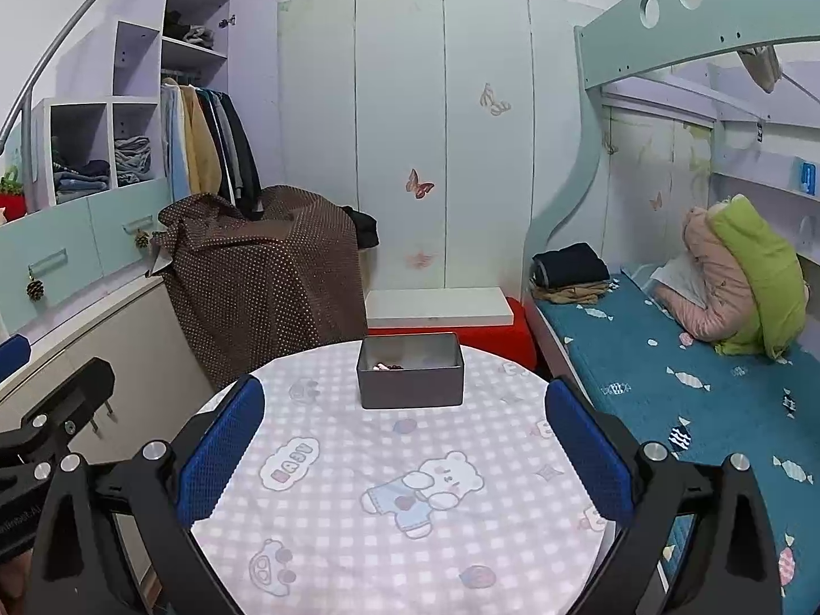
How far would I have to move to get from the brown dotted cloth seen at (269, 287) to the grey metal box seen at (430, 380) in a straight line (centimetres)? Number only.

59.2

For my lab report, what is the width of the grey metal box seen at (430, 380) (centimetres)? Number only.

14.0

How far away from the viewer does the grey metal box seen at (430, 380) sit (centimetres)? Number only.

45.4

